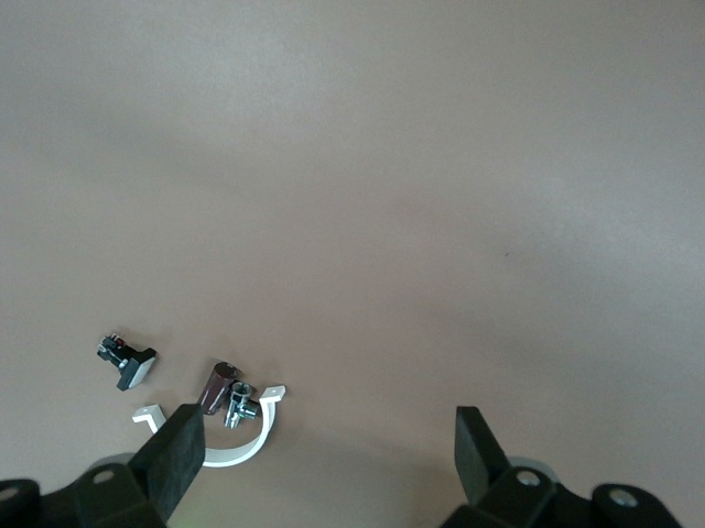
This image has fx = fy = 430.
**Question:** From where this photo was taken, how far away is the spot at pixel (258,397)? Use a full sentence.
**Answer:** The camera sees the spot at pixel (258,397) at a depth of 53.5 cm.

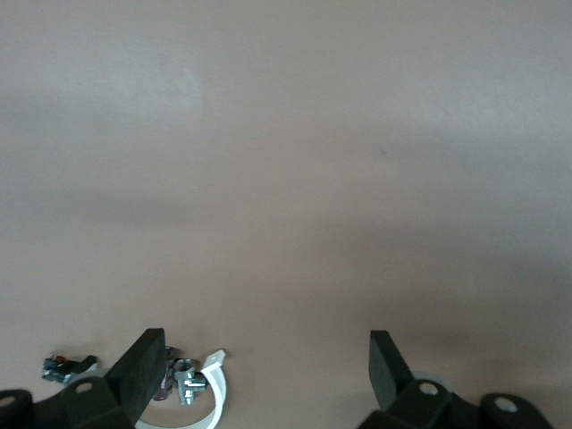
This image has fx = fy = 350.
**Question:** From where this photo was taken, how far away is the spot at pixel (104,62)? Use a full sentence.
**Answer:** The camera sees the spot at pixel (104,62) at a depth of 34.0 cm.

